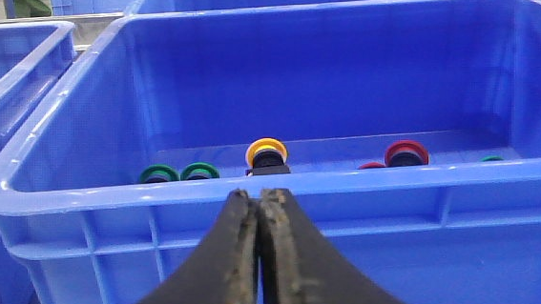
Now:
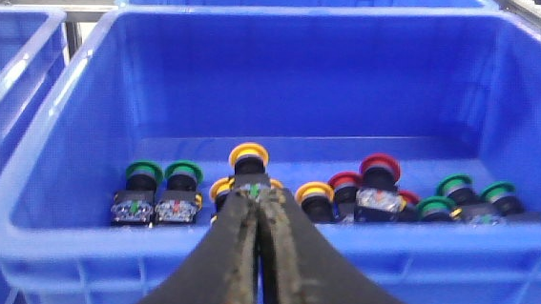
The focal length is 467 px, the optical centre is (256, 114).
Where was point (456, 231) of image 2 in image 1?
[497, 168]
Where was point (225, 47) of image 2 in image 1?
[235, 47]
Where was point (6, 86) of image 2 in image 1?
[13, 81]
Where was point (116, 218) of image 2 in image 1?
hidden
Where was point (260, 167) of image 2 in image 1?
[279, 160]
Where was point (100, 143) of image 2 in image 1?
[112, 141]
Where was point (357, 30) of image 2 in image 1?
[368, 20]
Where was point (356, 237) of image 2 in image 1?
[385, 180]
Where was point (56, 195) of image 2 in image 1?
[64, 179]
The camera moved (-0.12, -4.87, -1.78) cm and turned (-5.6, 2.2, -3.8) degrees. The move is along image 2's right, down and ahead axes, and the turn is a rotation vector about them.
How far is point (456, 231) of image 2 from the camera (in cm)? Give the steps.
In image 1: (497, 168)
Lens distortion: small
With the camera's turn undone = (497, 168) rotated by (5.6, -2.2, 3.8) degrees = (470, 136)
Parallax in y = 136 − 231 = -95 px
Pixels from centre = 136 − 114 = 22 px
Depth = (focal length × move down − pixels from centre × move ahead) / parallax = (467 × (-4.87) − 22 × (-1.78)) / (-95) = (-2274.29 − (-39.16)) / (-95) = -2235.13 / (-95) = 23.5 cm
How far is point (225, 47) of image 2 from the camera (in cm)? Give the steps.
In image 1: (235, 47)
Lens distortion: small
With the camera's turn undone = (235, 47) rotated by (5.6, -2.2, 3.8) degrees = (223, -2)
Parallax in y = -2 − 47 = -49 px
Pixels from centre = -2 − 114 = -116 px
Depth = (focal length × move down − pixels from centre × move ahead) / parallax = (467 × (-4.87) − (-116) × (-1.78)) / (-49) = (-2274.29 − 206.48) / (-49) = -2480.77 / (-49) = 50.6 cm
